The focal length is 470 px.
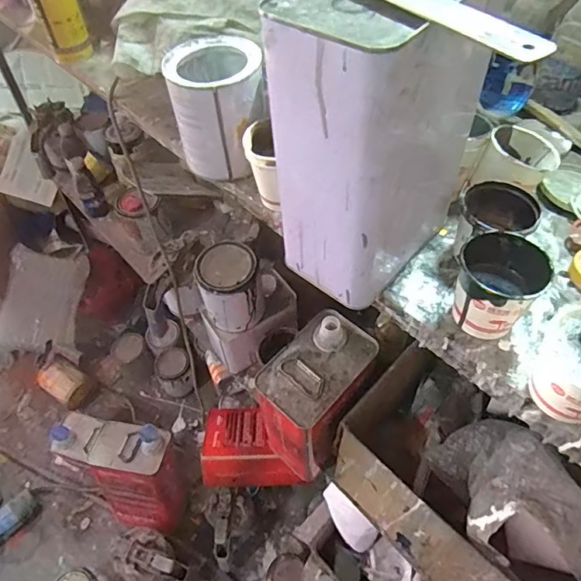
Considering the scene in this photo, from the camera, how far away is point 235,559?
120.9 cm

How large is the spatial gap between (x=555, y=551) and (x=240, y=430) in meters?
0.717

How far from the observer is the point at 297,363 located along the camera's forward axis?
676 millimetres

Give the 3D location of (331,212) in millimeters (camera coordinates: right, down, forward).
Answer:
(32, -62, 371)

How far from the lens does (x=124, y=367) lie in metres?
1.441

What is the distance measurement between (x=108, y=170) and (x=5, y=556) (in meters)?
0.994

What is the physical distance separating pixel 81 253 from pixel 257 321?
3.335 feet

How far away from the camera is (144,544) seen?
1.080 m

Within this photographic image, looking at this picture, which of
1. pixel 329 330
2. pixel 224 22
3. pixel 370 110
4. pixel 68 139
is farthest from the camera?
pixel 68 139

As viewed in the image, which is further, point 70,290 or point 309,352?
point 70,290

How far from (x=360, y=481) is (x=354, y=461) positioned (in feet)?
0.110

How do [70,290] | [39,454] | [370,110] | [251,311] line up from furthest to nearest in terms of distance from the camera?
[70,290]
[39,454]
[251,311]
[370,110]

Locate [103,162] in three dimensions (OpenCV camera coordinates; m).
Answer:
(-0.491, -0.338, 1.202)

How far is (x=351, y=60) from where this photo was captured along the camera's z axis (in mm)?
260

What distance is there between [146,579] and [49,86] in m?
1.539

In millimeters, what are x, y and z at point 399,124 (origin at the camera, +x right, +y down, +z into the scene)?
(71, -108, 300)

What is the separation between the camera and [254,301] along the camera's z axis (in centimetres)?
79.5

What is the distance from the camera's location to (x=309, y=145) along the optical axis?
0.335 meters

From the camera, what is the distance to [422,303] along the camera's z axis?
0.458 metres

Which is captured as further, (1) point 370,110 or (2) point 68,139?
(2) point 68,139

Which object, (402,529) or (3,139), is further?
(3,139)

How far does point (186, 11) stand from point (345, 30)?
0.358 m

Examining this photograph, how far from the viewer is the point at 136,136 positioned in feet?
3.763
